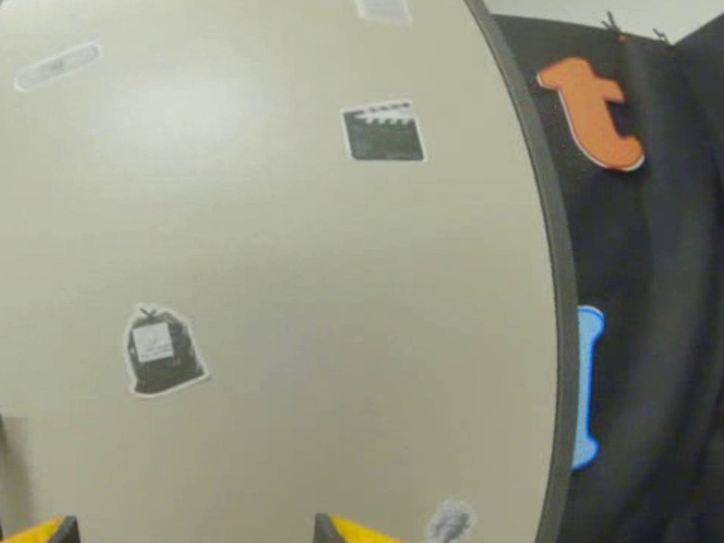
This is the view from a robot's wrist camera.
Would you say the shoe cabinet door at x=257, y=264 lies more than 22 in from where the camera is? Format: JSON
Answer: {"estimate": false}
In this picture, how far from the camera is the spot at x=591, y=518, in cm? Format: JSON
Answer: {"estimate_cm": 69.0}
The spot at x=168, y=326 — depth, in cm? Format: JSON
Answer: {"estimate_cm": 22.5}
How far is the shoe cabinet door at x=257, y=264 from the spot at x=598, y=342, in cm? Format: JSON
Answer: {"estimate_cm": 69.3}
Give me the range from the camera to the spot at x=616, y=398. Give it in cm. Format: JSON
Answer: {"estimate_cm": 72.5}
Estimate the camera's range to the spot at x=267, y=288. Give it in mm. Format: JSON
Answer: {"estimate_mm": 237}
